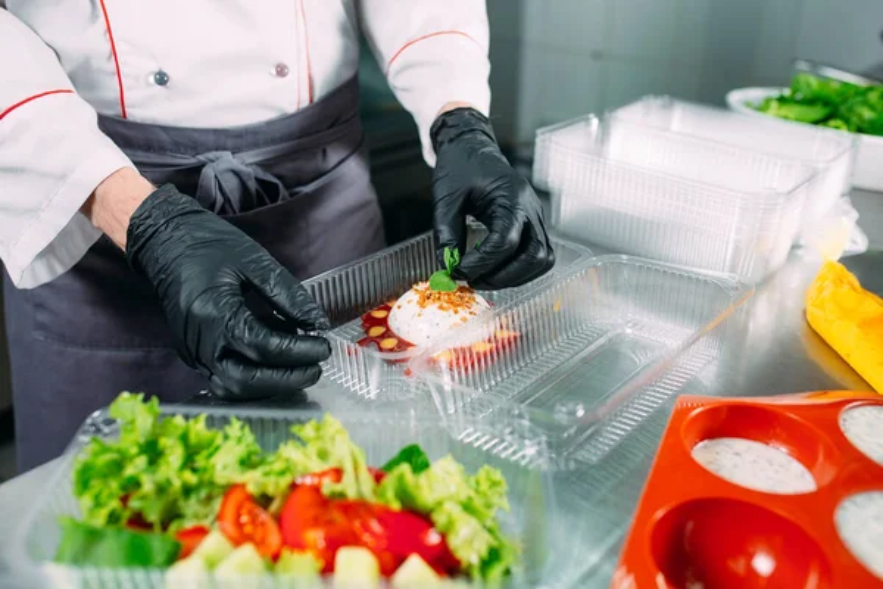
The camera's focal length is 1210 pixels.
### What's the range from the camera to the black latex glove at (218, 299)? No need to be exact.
69 centimeters

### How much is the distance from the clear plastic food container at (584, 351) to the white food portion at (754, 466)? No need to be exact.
18 centimeters

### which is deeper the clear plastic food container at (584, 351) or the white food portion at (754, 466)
The clear plastic food container

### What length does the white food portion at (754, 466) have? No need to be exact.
7 centimeters

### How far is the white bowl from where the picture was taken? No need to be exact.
108 centimeters

